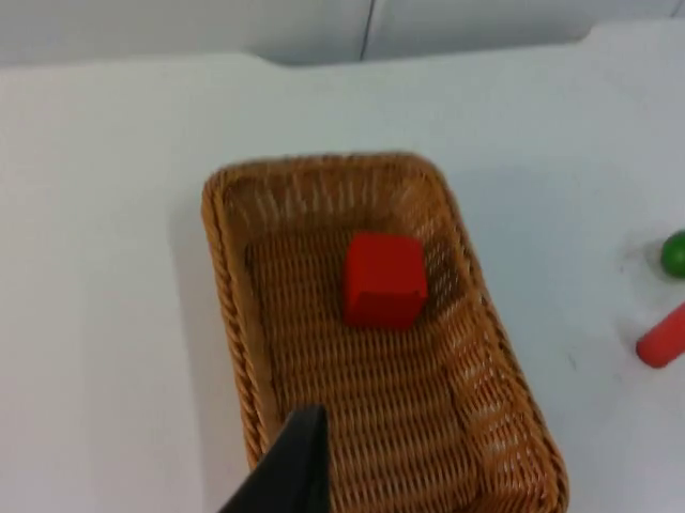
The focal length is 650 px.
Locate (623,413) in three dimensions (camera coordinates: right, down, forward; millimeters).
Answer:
(214, 112, 511)

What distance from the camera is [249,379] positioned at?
396mm

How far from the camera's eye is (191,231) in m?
0.52

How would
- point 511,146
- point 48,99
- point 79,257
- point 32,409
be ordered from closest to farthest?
point 32,409
point 79,257
point 48,99
point 511,146

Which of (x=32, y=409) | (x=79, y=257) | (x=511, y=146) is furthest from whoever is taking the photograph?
(x=511, y=146)

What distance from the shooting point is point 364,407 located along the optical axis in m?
0.46

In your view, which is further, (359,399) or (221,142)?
(221,142)

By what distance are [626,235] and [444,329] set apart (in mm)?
237

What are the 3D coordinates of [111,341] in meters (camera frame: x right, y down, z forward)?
(-0.163, 0.051, 0.460)

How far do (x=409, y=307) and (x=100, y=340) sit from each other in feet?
0.71

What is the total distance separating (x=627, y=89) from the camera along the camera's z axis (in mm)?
732

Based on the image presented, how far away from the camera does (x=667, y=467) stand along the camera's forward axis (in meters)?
0.49

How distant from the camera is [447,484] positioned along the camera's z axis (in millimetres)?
438

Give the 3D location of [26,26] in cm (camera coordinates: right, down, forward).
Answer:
(-26.3, -19.9, 54.3)

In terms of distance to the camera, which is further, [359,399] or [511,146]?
[511,146]

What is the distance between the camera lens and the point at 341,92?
0.64 m

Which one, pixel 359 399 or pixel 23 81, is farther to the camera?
pixel 23 81

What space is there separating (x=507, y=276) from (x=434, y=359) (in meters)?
0.12

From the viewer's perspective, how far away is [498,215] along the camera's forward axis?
59.6 cm

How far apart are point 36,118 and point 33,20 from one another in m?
0.08

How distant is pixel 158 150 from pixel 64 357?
19.8cm

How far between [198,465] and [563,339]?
302 millimetres

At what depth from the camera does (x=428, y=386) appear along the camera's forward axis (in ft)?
1.56
